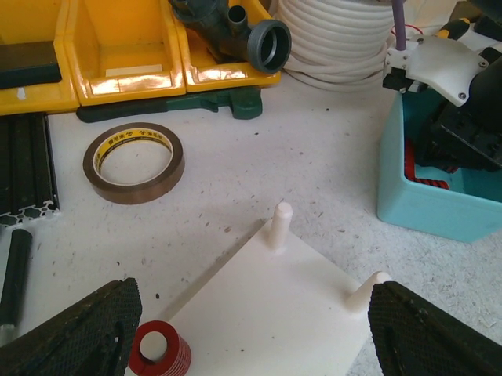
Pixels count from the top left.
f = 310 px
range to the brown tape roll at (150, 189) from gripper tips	9 inches
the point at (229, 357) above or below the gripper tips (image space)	below
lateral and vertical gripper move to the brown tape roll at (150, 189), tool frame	4 inches left / 2 inches down
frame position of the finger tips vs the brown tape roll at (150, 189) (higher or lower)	lower
